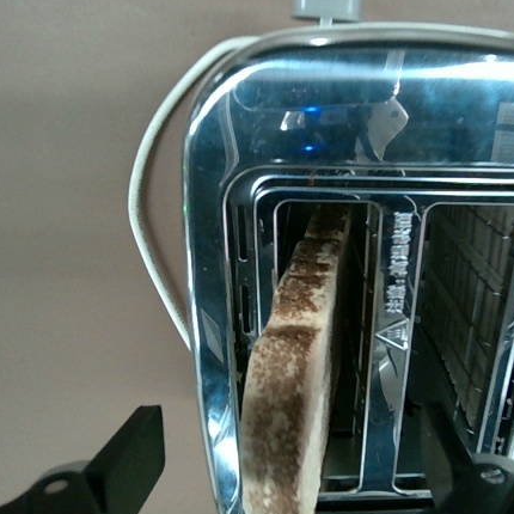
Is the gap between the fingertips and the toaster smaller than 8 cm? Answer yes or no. No
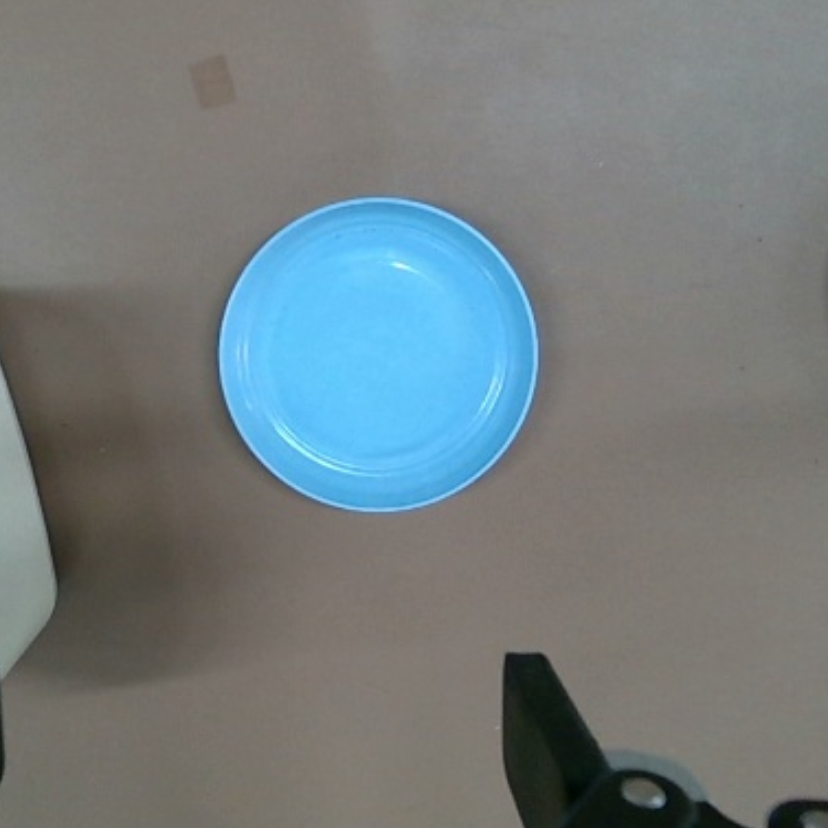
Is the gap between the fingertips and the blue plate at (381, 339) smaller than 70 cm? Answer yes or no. Yes
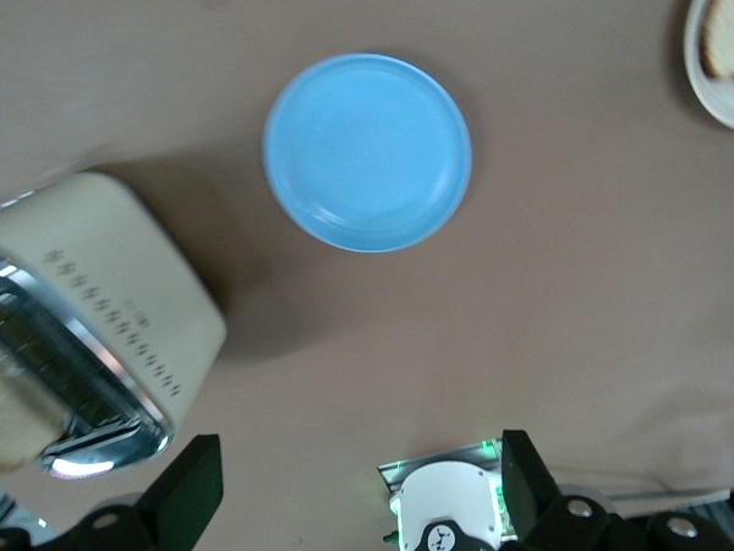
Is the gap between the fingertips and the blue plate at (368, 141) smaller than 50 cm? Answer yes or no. Yes
